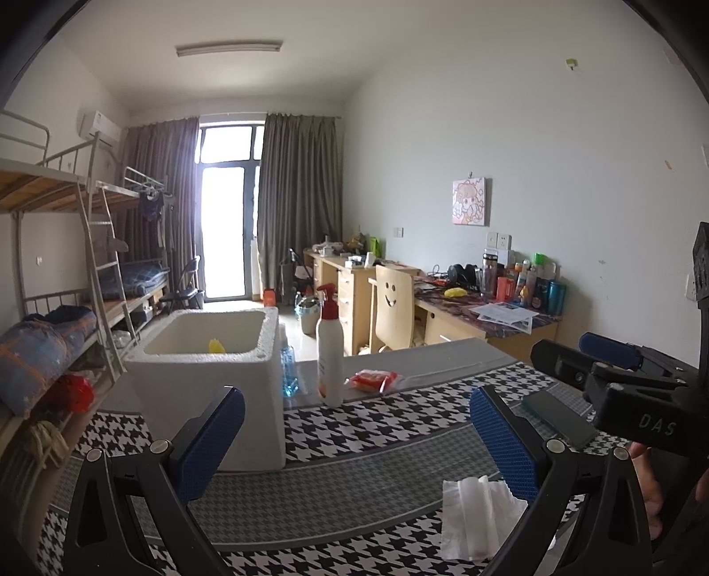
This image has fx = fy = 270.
(1) Say the depth of the spot at (x=252, y=220). Measure in meters.
Solution: 3.49 m
(2) Say the depth of the spot at (x=458, y=138). Measure in meters.
Solution: 1.47 m
(3) Say the depth of the spot at (x=411, y=138). Measure in meters.
Solution: 1.97 m
(4) Say the depth of the spot at (x=395, y=361). Measure in meters.
Solution: 0.59 m
